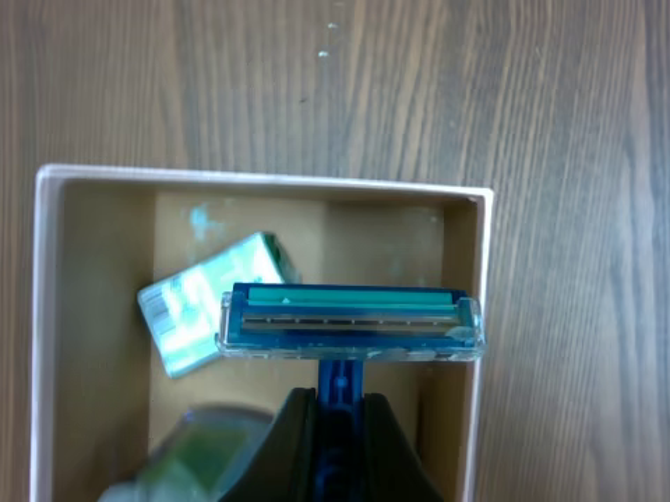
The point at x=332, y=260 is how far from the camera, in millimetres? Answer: approx. 280 mm
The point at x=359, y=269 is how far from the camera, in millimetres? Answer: approx. 279 mm
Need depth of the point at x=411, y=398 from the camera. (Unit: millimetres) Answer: approx. 280 mm
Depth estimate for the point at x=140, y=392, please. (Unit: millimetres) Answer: approx. 279 mm
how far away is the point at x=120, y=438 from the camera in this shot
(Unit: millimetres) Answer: approx. 258 mm
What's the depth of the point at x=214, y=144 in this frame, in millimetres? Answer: approx. 285 mm
